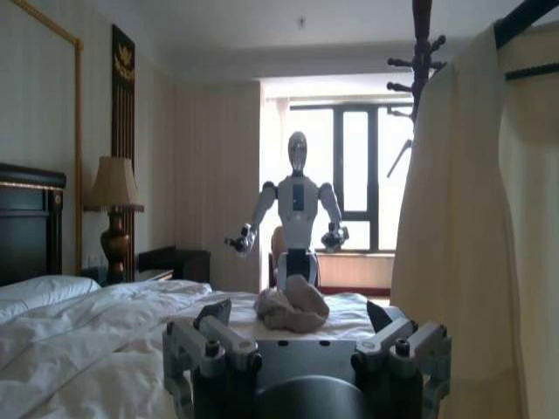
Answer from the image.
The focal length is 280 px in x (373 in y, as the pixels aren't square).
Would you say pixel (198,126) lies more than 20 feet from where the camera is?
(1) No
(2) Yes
(1) No
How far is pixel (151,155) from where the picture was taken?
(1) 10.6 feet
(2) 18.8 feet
(1) 10.6 feet
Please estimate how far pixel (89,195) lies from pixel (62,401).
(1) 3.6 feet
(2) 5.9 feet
(2) 5.9 feet
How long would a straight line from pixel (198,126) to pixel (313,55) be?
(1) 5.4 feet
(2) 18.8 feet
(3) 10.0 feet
(1) 5.4 feet
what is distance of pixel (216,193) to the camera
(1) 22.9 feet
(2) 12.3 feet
(2) 12.3 feet
